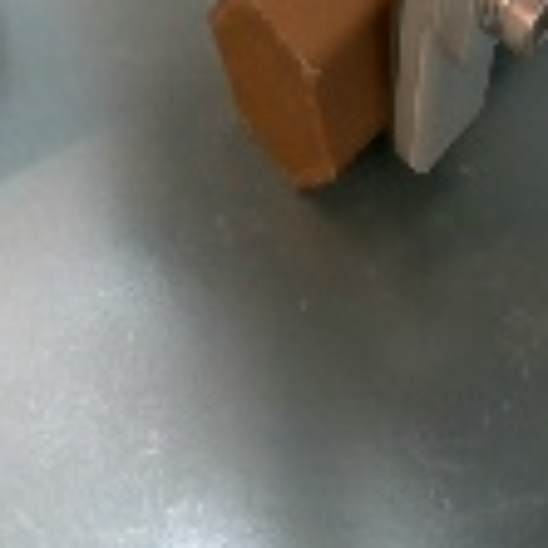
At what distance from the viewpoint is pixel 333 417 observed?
130 millimetres

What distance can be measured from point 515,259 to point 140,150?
0.07 meters

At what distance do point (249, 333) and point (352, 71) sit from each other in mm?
38

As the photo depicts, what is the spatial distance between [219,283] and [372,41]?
1.64 inches

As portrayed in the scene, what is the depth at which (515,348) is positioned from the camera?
0.441ft

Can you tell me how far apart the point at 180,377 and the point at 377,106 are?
1.93 inches

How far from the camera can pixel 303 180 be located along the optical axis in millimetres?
140

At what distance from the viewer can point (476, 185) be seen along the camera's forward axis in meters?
0.15

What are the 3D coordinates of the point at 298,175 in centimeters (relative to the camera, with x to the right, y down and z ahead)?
(0.5, -1.4, 13.9)

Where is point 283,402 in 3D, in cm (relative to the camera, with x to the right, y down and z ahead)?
(0.2, 1.6, 13.1)

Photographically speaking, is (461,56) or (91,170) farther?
(91,170)

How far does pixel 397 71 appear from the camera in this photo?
4.98 inches

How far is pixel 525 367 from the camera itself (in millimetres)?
133

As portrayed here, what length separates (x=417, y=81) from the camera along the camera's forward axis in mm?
124

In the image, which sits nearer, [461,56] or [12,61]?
[461,56]

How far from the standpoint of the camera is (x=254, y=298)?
0.14 meters

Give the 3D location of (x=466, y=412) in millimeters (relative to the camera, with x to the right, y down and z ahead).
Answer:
(33, 17, 131)

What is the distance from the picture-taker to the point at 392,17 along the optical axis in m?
0.12

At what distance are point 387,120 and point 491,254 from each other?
0.088ft

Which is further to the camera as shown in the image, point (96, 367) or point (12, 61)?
point (12, 61)

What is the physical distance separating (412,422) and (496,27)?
5.1 cm
